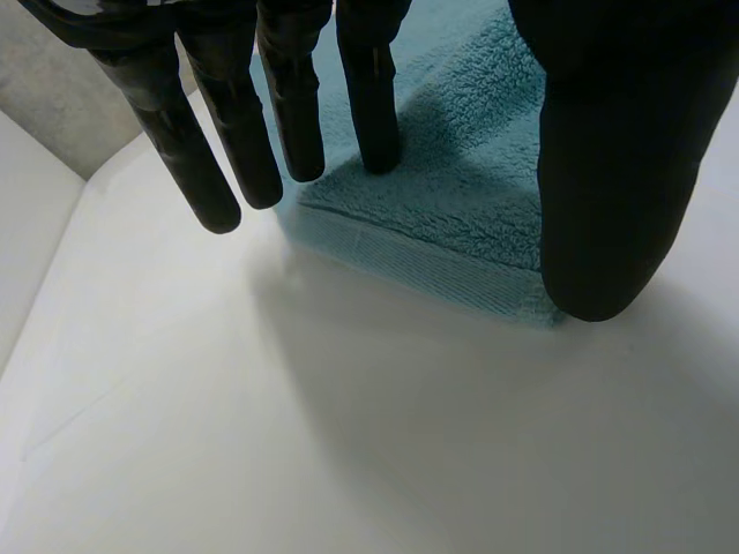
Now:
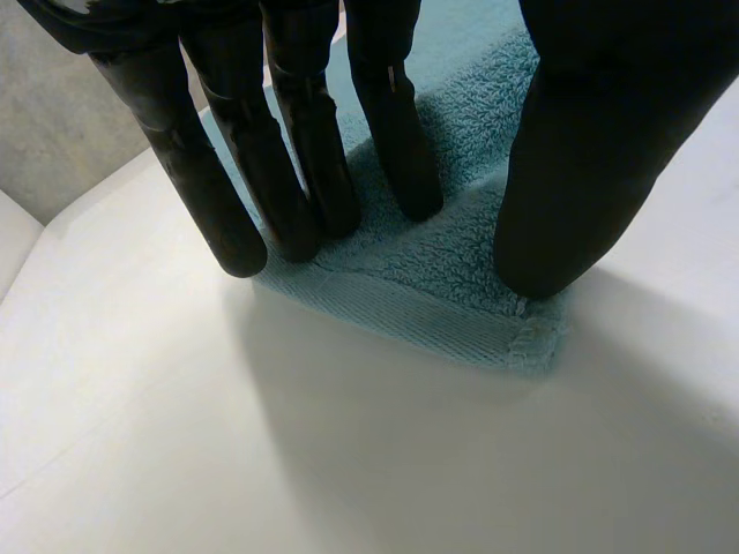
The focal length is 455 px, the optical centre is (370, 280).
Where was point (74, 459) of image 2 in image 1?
[130, 389]
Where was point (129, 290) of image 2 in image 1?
[167, 246]
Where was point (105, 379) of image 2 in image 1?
[151, 324]
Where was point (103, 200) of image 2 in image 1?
[138, 157]
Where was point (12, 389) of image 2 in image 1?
[73, 331]
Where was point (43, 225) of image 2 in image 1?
[84, 180]
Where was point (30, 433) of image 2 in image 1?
[92, 368]
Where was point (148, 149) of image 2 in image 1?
hidden
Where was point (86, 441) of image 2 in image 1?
[138, 375]
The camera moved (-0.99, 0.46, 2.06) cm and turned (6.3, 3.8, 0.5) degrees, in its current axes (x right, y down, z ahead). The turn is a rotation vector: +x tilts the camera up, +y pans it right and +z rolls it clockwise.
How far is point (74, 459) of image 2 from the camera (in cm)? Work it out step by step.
In image 1: (130, 389)
Lens distortion: small
With the camera's turn undone = (130, 389) rotated by (-6.3, -3.8, -0.5) degrees = (82, 452)
Disparity in x = 82 − 74 = 8 px, too small to triangulate
Depth ≈ 15.7 cm
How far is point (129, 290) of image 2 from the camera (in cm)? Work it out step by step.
In image 1: (167, 246)
Lens distortion: small
With the camera's turn undone = (167, 246) rotated by (-6.3, -3.8, -0.5) degrees = (130, 298)
Disparity in y = 298 − 290 = 8 px, too small to triangulate
Depth ≈ 24.4 cm
